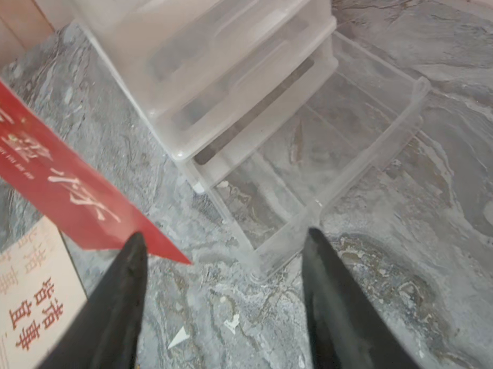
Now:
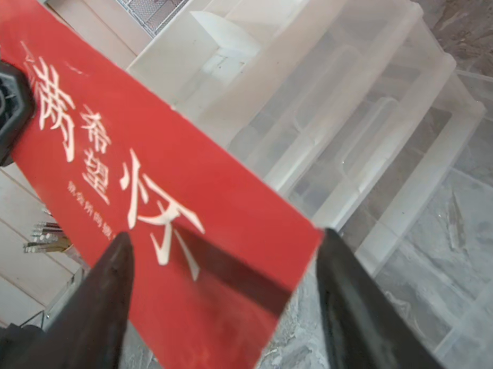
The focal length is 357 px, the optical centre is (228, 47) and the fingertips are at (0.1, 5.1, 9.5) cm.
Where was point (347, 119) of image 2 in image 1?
[251, 51]
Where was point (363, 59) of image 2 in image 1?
[277, 2]
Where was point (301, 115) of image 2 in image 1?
[219, 36]
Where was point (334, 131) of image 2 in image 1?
[238, 59]
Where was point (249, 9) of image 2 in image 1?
out of view
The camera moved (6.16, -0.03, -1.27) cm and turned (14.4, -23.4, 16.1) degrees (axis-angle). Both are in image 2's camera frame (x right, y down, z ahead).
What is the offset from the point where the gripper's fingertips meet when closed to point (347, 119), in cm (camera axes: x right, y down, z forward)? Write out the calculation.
Same point in image 1: (251, 51)
Lens distortion: small
Without the rotation = (251, 51) rotated by (-14.4, 23.4, -16.1) degrees = (427, 119)
Disparity in x = 427 - 347 = 80 px
Pixels from centre = 427 - 228 = 199 px
Depth = (focal length · move right - pixels from centre · move ahead) / disparity = (357 · 6.16 - 199 · (-1.27)) / 80 = (2199.12 - (-252.73)) / 80 = 2451.85 / 80 = 30.6 cm
Right of the camera ≈ 10.3 cm
Down from the camera ≈ 5.7 cm
Offset = (right, down, depth) - fingertips = (10.3, 5.7, 30.6) - (0.1, 5.1, 9.5) = (10.2, 0.6, 21.1) cm
Would closing now pinch that exact spot? no
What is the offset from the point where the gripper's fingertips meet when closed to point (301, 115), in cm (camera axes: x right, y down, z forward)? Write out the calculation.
Same point in image 1: (219, 36)
Lens distortion: small
Without the rotation = (219, 36) rotated by (-14.4, 23.4, -16.1) degrees = (383, 111)
Disparity in x = 383 - 301 = 82 px
Pixels from centre = 383 - 228 = 155 px
Depth = (focal length · move right - pixels from centre · move ahead) / disparity = (357 · 6.16 - 155 · (-1.27)) / 82 = (2199.12 - (-196.85)) / 82 = 2395.97 / 82 = 29.2 cm
Right of the camera ≈ 6.0 cm
Down from the camera ≈ 5.2 cm
Offset = (right, down, depth) - fingertips = (6.0, 5.2, 29.2) - (0.1, 5.1, 9.5) = (5.9, 0.1, 19.7) cm
Would closing now pinch that exact spot? no
